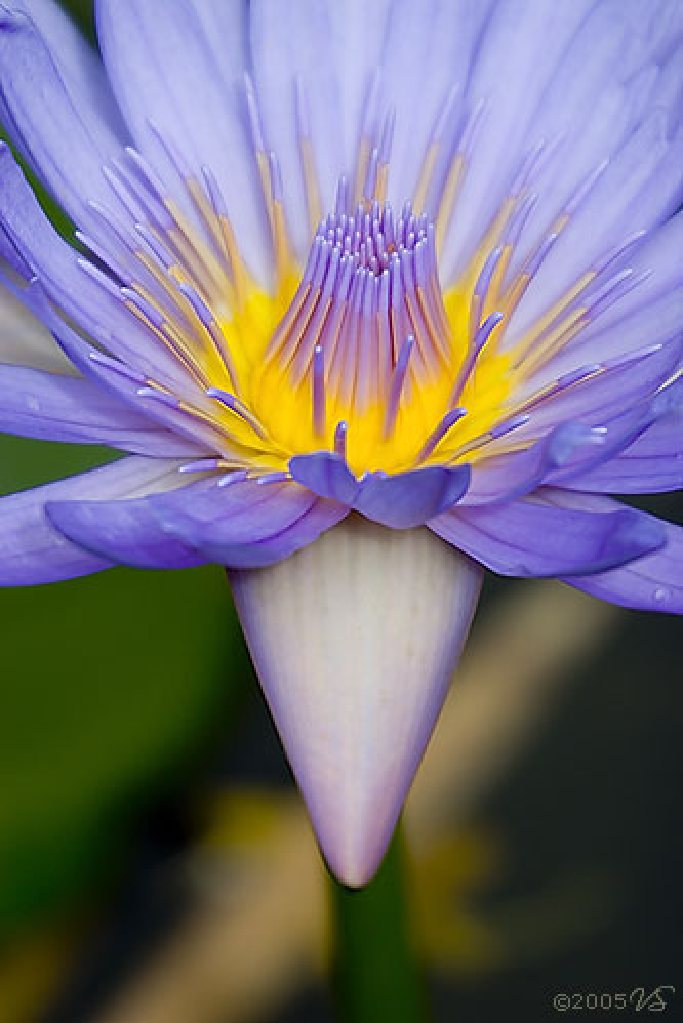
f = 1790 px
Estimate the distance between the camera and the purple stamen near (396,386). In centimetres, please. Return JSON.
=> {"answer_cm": 22.1}
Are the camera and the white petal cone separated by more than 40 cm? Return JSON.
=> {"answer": false}
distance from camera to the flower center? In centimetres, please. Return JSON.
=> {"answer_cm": 22.7}
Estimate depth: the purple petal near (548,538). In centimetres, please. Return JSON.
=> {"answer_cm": 20.3}
